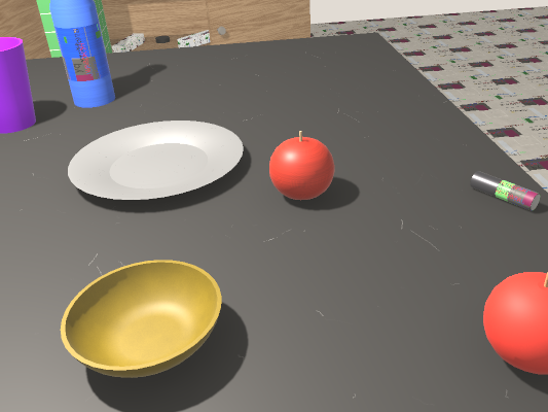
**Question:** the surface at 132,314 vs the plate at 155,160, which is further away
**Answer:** plate at 155,160

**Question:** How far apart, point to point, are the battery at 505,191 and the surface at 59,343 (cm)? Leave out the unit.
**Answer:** 41.7

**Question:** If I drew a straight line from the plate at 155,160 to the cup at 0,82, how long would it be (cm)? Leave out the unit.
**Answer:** 24.0

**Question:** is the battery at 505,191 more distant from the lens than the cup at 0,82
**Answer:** no

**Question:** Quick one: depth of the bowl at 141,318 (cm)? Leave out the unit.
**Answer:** 42.0

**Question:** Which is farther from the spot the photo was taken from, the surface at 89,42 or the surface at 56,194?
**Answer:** surface at 89,42

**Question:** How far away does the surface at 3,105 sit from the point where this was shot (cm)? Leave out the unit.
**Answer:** 72.3

